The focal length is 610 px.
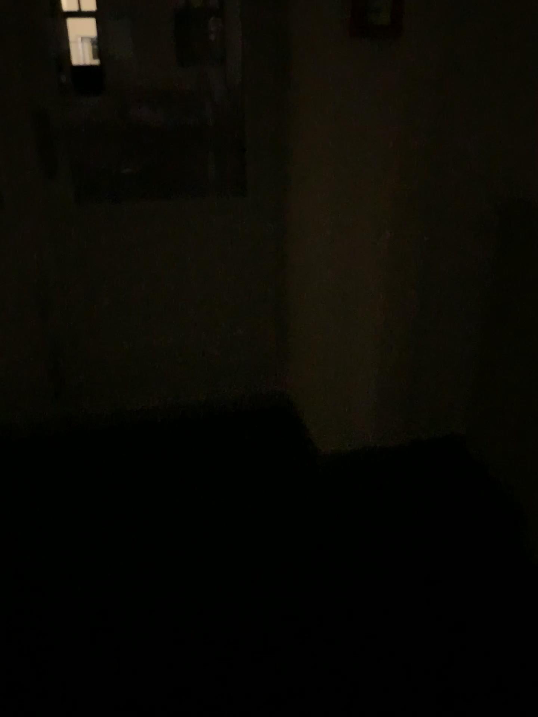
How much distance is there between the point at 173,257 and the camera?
231 cm

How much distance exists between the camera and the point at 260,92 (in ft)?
7.06

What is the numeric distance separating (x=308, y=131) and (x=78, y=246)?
921 mm

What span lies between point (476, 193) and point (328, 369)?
2.51ft

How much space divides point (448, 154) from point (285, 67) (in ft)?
2.14

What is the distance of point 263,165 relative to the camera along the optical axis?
227 cm

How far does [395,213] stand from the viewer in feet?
6.08

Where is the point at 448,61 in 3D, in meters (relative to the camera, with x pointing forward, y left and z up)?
(1.74, -0.52, 0.83)

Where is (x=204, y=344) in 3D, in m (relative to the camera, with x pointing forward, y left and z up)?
(2.50, 0.26, 0.03)

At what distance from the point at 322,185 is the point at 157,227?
2.20 feet

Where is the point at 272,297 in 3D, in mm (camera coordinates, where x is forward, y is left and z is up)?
(2480, -16, 220)

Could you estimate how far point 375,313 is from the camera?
6.66ft

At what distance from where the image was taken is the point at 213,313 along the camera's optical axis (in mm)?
2443

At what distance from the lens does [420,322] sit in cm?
212

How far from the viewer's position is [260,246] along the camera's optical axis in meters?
2.38

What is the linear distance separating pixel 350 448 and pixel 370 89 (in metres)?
1.25

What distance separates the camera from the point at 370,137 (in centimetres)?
179
